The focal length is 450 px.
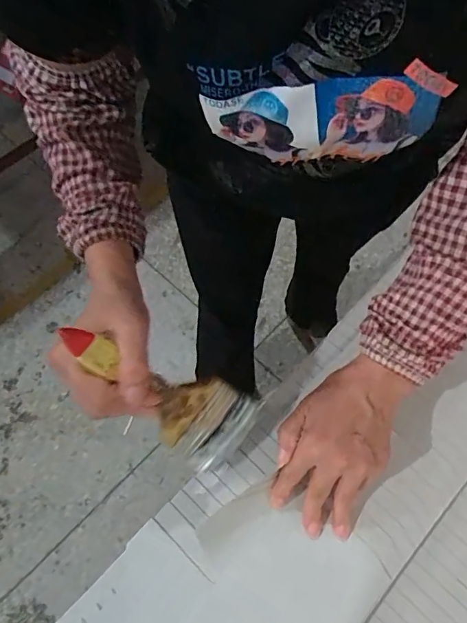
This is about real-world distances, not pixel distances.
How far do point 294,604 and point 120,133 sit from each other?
437mm

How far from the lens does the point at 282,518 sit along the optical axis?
416mm

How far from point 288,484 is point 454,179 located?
0.285 meters

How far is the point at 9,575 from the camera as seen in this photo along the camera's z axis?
1.069 meters

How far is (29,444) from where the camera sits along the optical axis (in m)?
1.193

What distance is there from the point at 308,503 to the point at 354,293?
1030 millimetres

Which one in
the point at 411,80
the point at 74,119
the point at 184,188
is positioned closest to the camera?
the point at 411,80

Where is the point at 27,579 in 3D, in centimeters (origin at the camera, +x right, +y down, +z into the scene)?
(-48.2, 62.7, 106.5)

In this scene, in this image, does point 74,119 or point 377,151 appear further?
point 74,119

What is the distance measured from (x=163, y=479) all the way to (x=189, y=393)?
863mm

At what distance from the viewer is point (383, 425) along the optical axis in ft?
1.236

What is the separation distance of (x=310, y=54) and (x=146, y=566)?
1.341ft

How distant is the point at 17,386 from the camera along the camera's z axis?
1.270 m

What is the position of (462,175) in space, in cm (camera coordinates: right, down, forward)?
(17.5, -10.4, 34.8)

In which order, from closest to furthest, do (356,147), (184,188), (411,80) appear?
(411,80) → (356,147) → (184,188)

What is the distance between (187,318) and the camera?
1.440 meters

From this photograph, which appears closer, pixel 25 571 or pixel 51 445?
pixel 25 571

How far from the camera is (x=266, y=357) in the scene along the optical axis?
4.190 ft

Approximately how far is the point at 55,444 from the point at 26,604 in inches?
13.99

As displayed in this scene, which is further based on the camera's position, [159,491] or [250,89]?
[159,491]

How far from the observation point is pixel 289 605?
1.276ft

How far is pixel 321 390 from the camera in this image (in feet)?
1.274

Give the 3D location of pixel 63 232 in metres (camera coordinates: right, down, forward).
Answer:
(-0.149, -0.069, 0.397)
